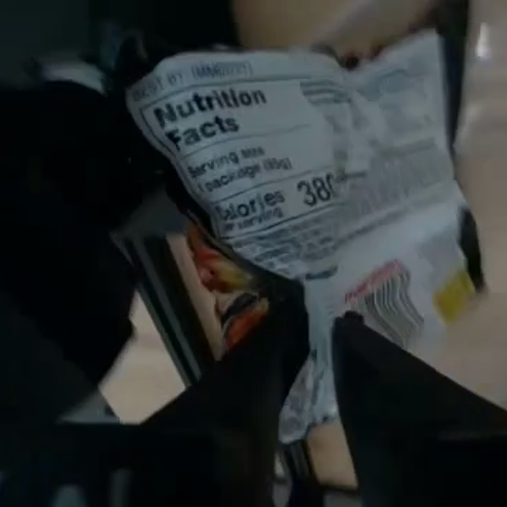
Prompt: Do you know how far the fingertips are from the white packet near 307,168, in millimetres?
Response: 40

